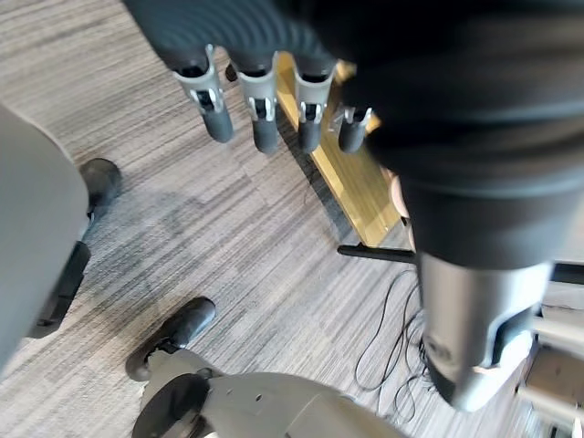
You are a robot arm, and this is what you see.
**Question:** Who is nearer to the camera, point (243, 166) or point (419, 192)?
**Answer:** Going with point (419, 192).

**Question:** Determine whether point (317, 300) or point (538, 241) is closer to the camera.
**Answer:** Point (538, 241) is nearer.

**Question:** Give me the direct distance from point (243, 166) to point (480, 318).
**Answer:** Around 0.658 m.

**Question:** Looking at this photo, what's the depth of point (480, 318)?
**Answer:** Around 0.094 m.

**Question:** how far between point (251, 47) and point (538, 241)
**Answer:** Just about 0.089 m.

